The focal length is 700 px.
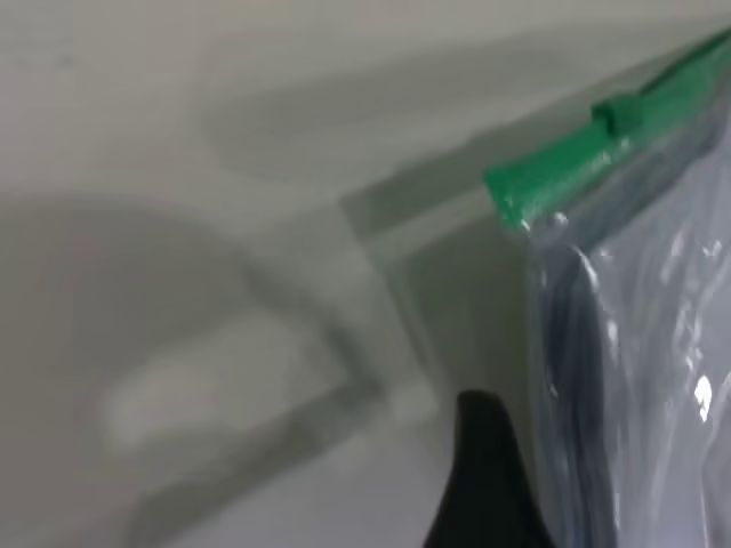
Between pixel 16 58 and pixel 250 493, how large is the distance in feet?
0.322

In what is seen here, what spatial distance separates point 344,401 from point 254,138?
2.53 inches

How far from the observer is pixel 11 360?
0.127 metres

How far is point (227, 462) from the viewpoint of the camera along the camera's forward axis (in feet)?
0.484

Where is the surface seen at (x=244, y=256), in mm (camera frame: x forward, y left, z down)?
(154, 28, -6)

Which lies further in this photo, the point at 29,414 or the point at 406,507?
the point at 406,507

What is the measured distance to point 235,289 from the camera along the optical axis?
0.152 meters

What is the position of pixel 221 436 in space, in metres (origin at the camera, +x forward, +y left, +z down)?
(0.147, 0.032, 0.032)

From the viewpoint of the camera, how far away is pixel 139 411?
0.140 metres

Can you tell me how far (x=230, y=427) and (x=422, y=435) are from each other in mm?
51

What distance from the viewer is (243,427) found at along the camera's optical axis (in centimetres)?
15.0

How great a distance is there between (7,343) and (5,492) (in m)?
0.026

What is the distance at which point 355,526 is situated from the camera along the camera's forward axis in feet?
0.531

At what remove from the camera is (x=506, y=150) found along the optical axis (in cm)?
20.0

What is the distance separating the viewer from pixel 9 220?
13.0cm

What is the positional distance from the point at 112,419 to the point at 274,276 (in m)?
0.045

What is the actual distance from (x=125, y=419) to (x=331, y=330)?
0.050 metres

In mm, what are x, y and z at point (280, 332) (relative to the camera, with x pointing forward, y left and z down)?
(157, 21, 11)

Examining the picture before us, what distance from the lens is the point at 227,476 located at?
0.148 meters

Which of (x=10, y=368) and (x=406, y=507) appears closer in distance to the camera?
(x=10, y=368)
